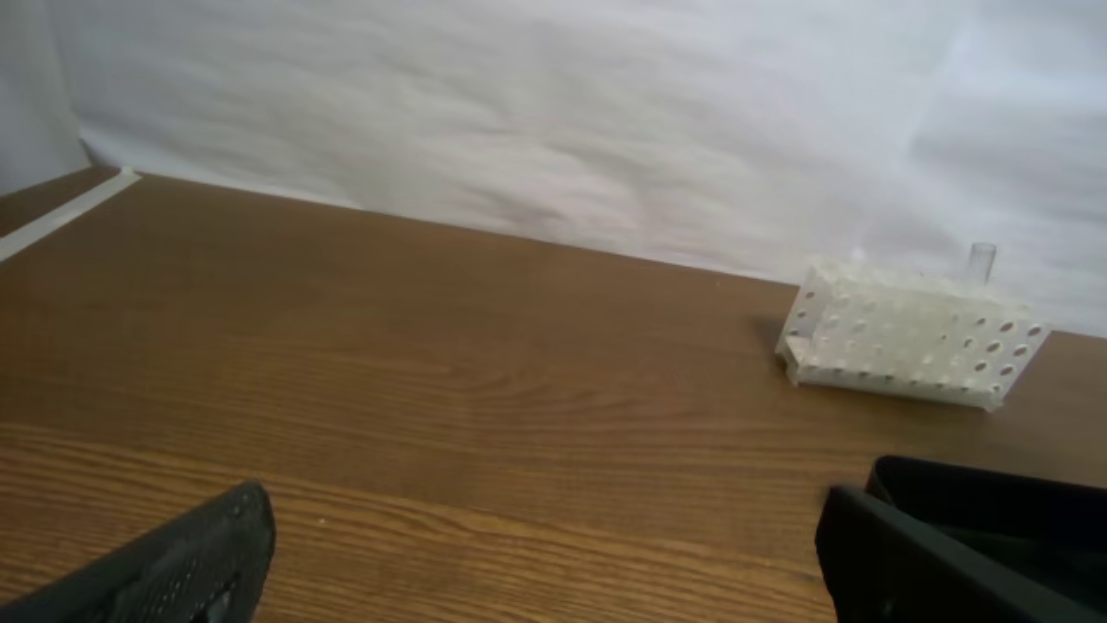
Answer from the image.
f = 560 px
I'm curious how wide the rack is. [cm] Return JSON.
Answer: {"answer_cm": 10.1}
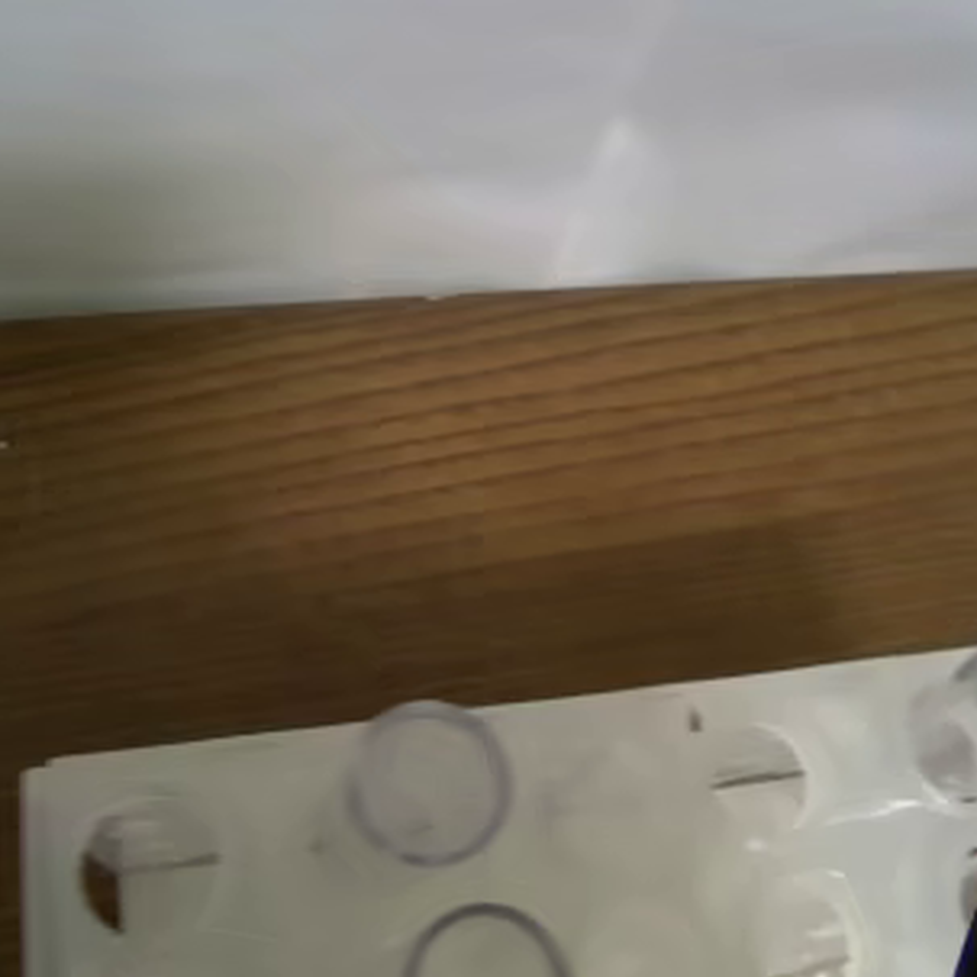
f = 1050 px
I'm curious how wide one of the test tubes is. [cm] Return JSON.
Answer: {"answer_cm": 2.2}
